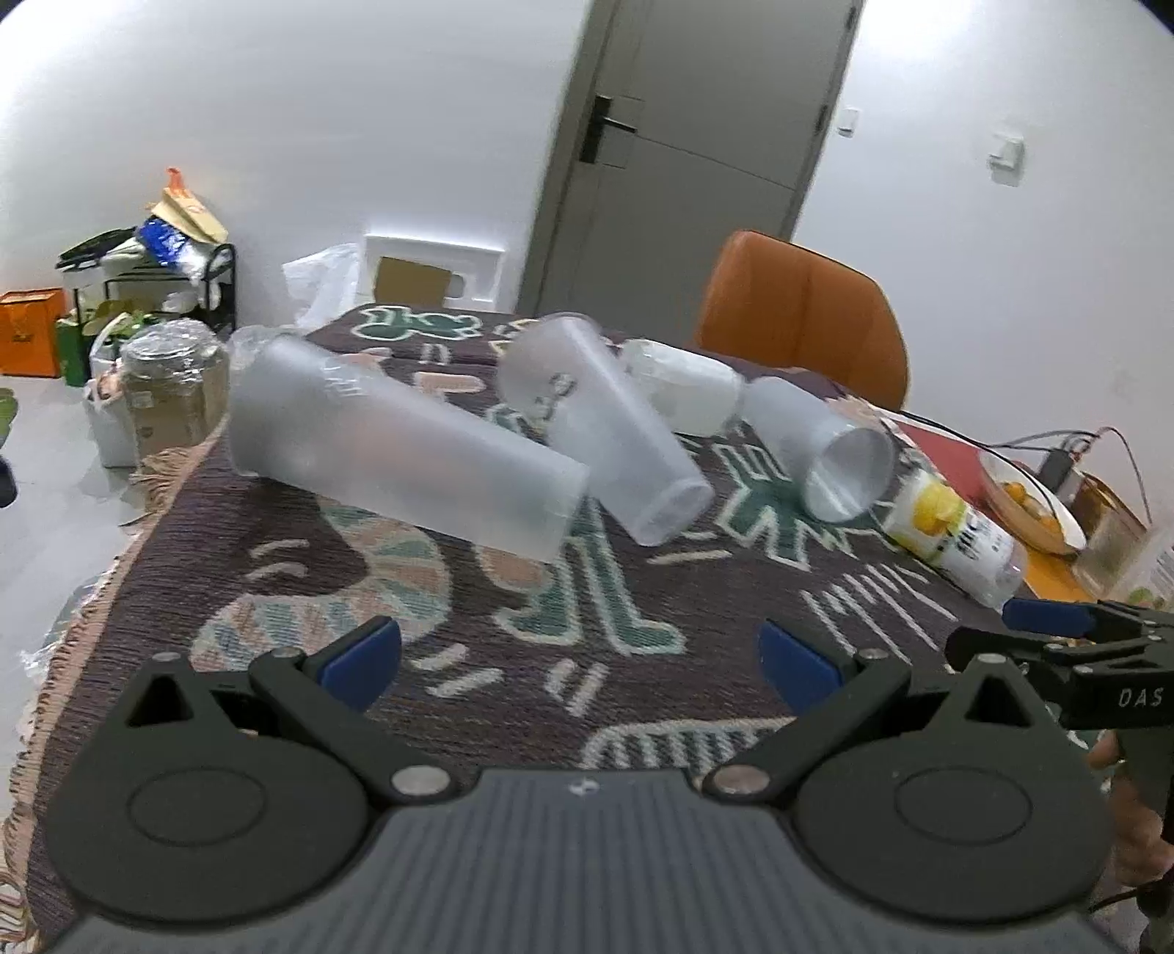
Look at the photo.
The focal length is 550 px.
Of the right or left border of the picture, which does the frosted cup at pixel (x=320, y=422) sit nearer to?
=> left
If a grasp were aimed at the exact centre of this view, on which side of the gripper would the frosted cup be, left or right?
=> left
